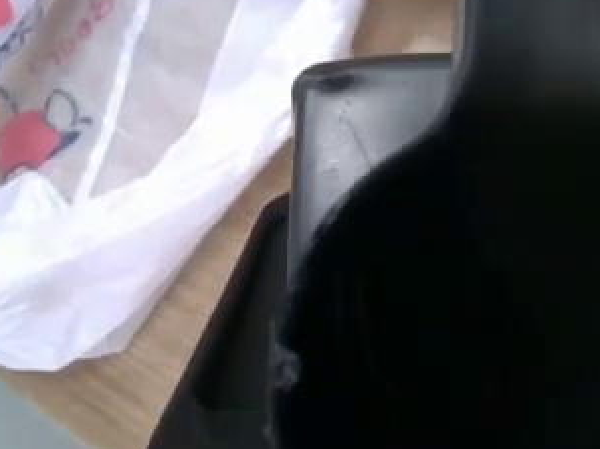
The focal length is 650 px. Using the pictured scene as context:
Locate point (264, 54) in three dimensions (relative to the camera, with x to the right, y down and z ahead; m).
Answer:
(-0.016, -0.083, 0.317)

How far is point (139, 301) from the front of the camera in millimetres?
297

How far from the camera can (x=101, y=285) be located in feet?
0.91

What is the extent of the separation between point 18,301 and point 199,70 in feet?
0.47

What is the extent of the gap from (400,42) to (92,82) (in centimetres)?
17.3

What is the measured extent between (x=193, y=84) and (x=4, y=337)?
14.9 centimetres

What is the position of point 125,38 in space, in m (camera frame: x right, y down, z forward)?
(-0.093, -0.101, 0.359)

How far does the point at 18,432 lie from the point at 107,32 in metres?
1.13

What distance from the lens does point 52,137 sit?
37.0 centimetres

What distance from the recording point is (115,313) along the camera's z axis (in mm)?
293

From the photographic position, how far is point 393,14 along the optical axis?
0.987 ft

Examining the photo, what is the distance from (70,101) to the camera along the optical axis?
1.210ft

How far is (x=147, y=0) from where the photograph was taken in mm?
356

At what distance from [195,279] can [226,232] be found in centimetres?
2.8

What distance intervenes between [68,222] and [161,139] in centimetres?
8.5

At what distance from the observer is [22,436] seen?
1.27 m

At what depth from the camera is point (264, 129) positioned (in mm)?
280

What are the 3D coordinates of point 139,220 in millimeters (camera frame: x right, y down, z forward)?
(-65, -2, 272)
